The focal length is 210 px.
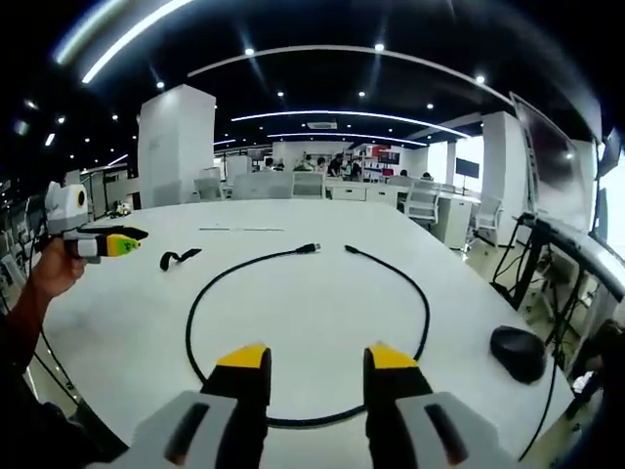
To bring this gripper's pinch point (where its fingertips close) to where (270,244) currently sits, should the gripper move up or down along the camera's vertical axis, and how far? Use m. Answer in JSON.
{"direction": "up", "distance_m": 0.061}

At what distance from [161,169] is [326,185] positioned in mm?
2441

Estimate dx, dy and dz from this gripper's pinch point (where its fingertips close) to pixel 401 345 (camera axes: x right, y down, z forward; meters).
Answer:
(0.082, 0.050, 0.060)

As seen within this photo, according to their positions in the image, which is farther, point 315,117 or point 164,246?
point 315,117

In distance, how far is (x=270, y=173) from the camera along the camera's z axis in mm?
1206

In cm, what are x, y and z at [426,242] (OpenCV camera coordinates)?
(29.5, -1.2, 48.6)

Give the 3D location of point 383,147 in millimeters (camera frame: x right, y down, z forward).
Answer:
(2046, -3009, 5379)

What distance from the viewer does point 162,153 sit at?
7.046 ft

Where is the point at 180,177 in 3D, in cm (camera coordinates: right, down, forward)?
(-190.4, -98.9, 231.4)

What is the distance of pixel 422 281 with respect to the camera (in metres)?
0.308

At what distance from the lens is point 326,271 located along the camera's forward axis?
0.348 metres

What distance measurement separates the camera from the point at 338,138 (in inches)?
210.86

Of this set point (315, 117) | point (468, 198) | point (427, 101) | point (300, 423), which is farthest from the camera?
point (315, 117)

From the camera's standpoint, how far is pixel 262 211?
807 mm

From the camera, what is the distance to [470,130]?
3717 mm

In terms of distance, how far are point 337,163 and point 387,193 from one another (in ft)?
12.083

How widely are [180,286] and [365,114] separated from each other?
222.36 inches

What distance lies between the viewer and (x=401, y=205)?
8.016ft

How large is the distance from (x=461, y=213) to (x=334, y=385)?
304.2cm

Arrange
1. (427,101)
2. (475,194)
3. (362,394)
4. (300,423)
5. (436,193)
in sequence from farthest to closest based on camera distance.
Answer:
(475,194) > (427,101) > (436,193) > (362,394) > (300,423)

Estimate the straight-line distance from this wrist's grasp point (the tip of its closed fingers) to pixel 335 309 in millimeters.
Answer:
127

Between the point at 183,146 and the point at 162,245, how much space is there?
274.3cm

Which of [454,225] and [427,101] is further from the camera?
[427,101]

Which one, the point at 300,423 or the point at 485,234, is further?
the point at 485,234

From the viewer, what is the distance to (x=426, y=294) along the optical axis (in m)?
0.274

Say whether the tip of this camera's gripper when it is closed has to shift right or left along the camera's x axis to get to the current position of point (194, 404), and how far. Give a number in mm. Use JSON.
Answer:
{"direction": "left", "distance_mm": 54}

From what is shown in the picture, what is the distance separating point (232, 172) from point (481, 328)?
9.161ft
